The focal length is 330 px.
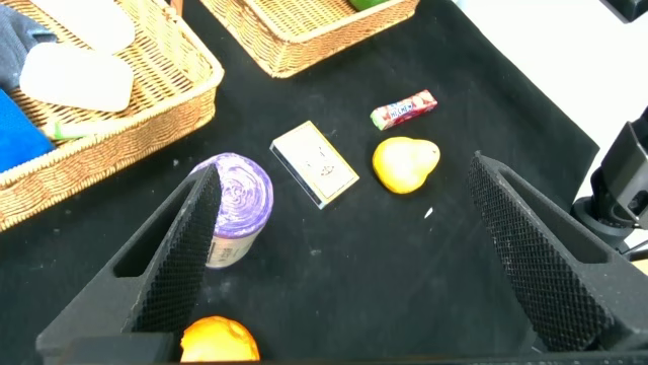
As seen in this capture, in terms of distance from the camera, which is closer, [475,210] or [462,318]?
[462,318]

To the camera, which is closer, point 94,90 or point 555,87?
point 94,90

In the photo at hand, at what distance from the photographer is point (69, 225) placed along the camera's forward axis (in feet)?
0.920

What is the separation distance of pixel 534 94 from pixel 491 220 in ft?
2.371

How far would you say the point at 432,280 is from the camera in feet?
1.287

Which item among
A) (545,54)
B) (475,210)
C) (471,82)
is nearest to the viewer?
(475,210)

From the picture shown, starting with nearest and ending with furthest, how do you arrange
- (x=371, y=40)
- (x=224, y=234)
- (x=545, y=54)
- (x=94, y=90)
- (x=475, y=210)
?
(x=224, y=234) < (x=94, y=90) < (x=475, y=210) < (x=371, y=40) < (x=545, y=54)

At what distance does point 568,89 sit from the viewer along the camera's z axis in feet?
2.278

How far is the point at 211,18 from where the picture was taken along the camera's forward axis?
0.447m

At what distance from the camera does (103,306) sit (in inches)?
2.69

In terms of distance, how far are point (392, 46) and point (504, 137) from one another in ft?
0.839

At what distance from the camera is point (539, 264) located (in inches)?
3.38

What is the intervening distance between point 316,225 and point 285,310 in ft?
0.317

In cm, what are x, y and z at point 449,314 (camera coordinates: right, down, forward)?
(15.4, 15.6, 38.0)

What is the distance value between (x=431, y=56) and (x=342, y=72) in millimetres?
213

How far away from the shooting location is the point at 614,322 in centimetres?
6.6

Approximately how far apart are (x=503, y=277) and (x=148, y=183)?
450 millimetres

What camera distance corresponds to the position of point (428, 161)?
1.276 feet

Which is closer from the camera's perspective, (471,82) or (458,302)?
(458,302)

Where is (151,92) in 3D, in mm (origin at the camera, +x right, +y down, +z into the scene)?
(-181, -96, 355)

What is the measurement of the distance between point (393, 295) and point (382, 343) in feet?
0.170

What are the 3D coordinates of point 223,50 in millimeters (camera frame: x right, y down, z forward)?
(-125, -174, 432)

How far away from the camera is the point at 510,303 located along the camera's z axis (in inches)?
16.56
